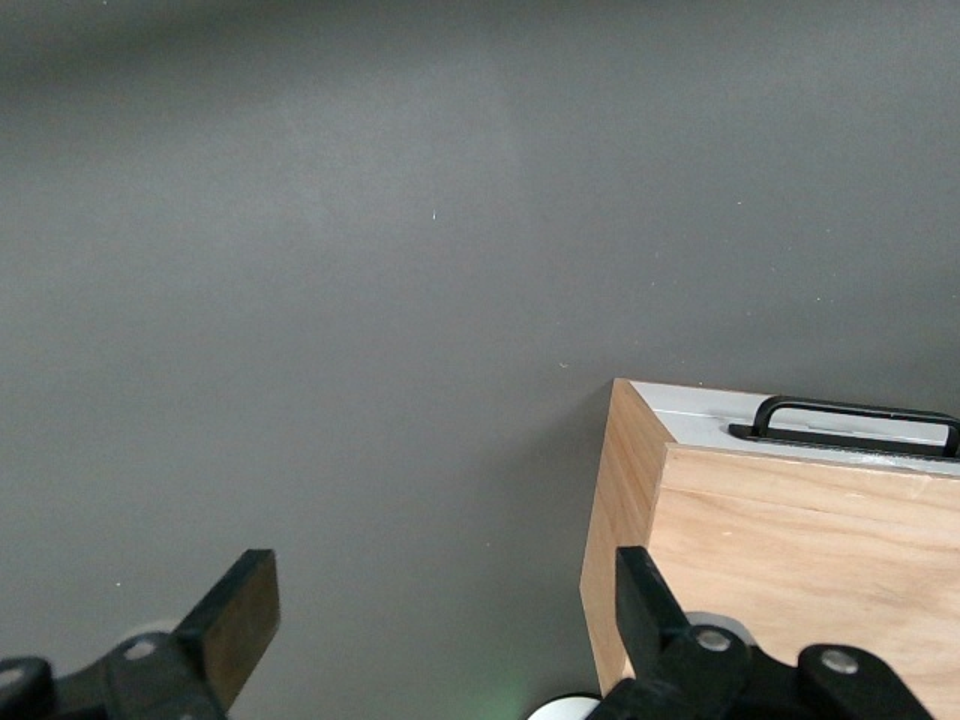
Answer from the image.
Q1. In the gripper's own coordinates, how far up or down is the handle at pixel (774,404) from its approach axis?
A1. Up: 0.7 cm.

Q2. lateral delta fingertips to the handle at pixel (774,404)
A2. Right: 23.6 cm.

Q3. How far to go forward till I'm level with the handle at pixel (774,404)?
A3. 28.9 cm.

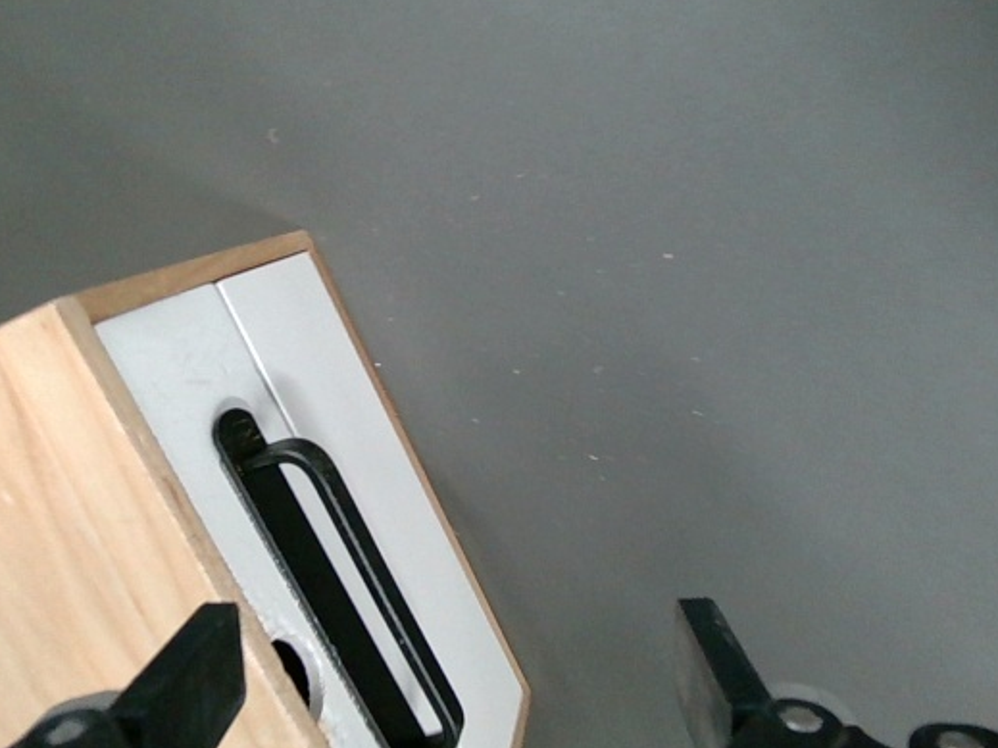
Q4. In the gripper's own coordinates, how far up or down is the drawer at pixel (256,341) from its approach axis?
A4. Up: 5.8 cm.

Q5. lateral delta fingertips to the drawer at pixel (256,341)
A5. Left: 10.8 cm.

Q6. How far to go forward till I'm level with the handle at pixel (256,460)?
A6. 14.3 cm.

